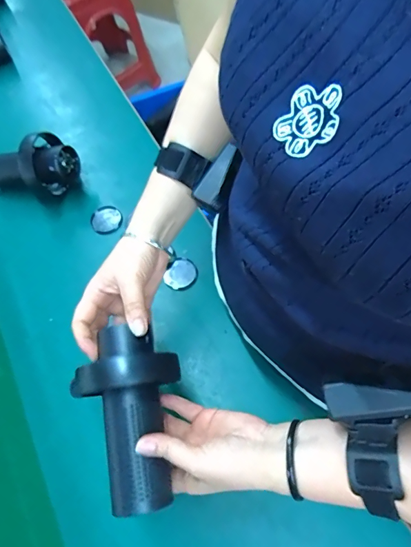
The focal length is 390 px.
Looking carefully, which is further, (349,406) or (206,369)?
(206,369)

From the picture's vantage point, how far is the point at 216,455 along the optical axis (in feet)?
1.077

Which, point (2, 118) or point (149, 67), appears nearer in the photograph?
point (2, 118)

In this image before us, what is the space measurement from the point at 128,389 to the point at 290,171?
0.244 meters

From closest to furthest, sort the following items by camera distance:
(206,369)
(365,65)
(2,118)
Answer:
(365,65) < (206,369) < (2,118)

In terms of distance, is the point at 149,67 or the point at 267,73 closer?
the point at 267,73

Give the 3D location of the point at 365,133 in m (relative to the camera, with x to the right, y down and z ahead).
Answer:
(0.073, -0.064, 0.179)

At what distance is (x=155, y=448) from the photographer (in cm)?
33.3

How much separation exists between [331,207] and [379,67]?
0.064m

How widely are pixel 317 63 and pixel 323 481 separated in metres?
0.284

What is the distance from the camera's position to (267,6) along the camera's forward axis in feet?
0.687

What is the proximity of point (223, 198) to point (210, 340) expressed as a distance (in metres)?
0.222

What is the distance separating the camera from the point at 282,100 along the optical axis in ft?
0.688

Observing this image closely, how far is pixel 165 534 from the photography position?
1.488 feet

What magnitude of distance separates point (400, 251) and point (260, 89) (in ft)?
0.388

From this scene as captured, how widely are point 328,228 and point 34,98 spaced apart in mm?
795

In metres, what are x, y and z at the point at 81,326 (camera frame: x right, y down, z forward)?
(-0.122, 0.052, 0.384)

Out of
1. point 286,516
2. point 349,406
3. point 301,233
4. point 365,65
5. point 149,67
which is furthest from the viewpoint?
point 149,67

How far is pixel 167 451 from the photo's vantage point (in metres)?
0.330

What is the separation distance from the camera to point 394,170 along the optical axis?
6.48 inches

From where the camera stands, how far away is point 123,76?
172.0 centimetres

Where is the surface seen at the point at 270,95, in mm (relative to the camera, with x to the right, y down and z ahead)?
(36, -98, 214)

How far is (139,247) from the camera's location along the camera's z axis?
0.396 m
